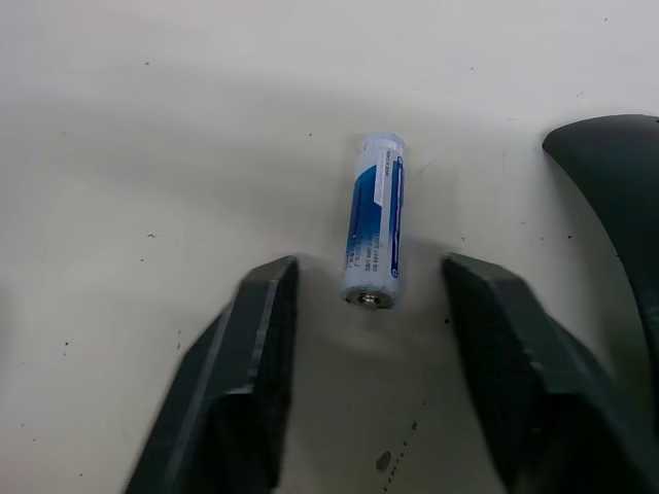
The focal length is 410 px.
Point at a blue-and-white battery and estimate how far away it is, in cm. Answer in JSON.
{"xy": [369, 285], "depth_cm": 9.2}
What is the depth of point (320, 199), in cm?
12.1
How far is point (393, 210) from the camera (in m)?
0.104
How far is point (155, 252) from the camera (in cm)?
11.3
